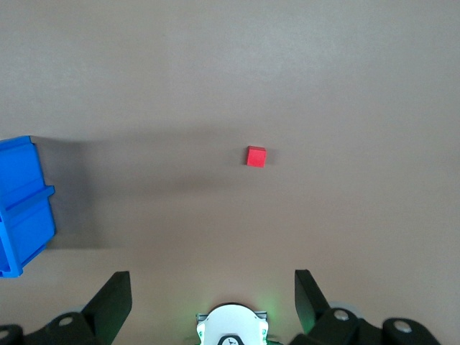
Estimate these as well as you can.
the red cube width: 41 millimeters
